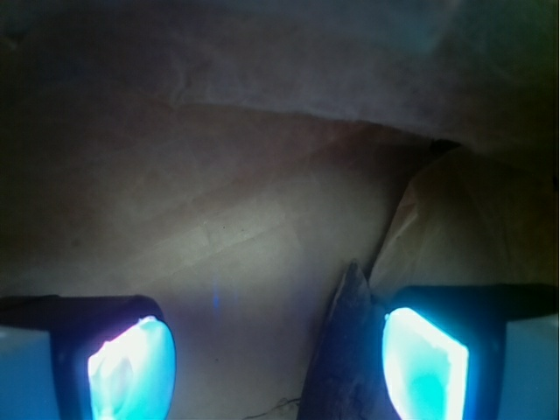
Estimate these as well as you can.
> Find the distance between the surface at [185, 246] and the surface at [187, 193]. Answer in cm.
2
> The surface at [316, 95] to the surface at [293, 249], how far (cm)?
6
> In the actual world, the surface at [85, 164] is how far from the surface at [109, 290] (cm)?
5
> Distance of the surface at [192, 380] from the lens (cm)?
10
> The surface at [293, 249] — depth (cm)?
11
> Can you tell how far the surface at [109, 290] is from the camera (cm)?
10
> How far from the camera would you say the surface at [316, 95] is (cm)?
11
